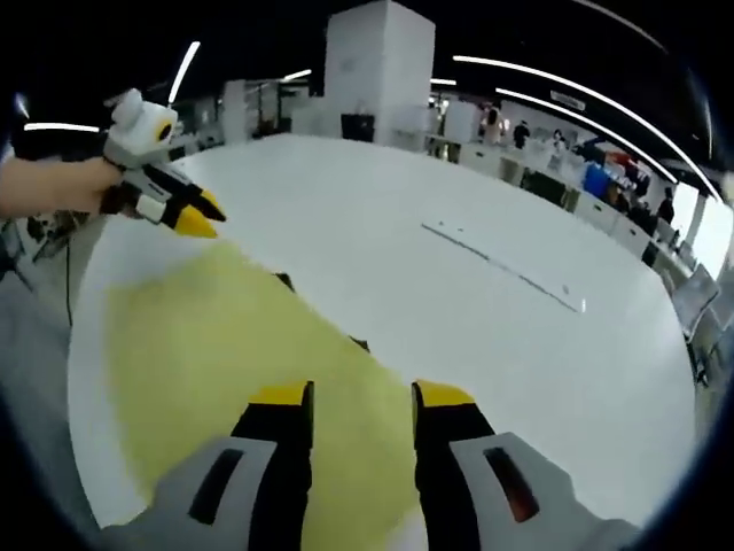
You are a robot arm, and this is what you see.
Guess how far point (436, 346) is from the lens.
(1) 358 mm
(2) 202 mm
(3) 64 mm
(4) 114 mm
2
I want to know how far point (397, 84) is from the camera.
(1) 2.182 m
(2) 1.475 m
1
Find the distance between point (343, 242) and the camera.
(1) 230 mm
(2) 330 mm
2
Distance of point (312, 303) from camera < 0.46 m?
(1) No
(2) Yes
2
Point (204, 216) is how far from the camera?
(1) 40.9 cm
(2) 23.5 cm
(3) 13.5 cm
2
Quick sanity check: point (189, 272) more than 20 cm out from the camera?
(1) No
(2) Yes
2
